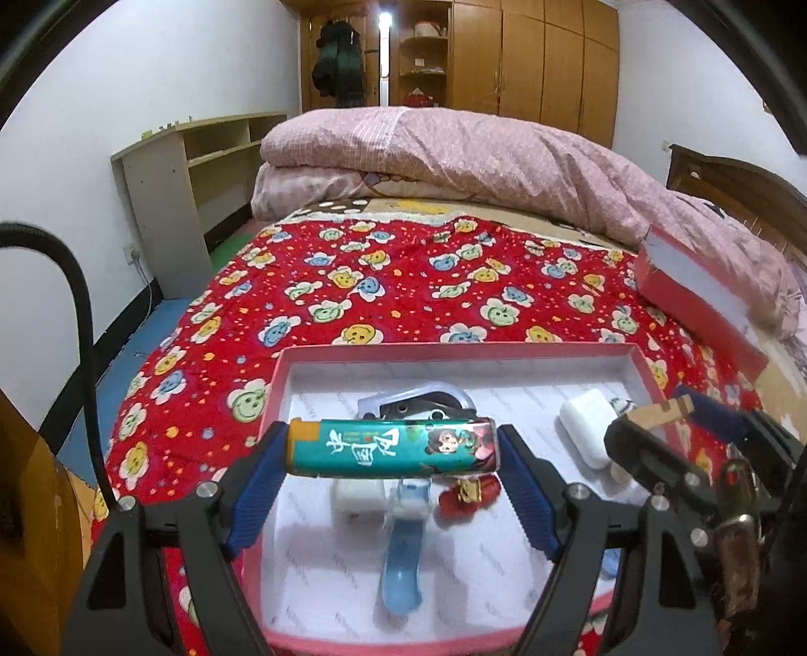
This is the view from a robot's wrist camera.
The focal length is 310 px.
- Is the teal lighter at pixel (329, 447) nearer to the camera than the red flower-print quilt at pixel (351, 281), or the other way round?
a. the teal lighter
b. the red flower-print quilt
- a
- Find the distance between the teal lighter at pixel (329, 447) and the red flower-print quilt at pixel (351, 281).
a. 6.5 cm
b. 24.1 cm
c. 12.5 cm
d. 3.4 cm
- b
- How wide must the gripper open to fit around the teal lighter at pixel (329, 447)?
a. 0.3 cm
b. 1.1 cm
c. 2.1 cm
d. 0.6 cm
- c
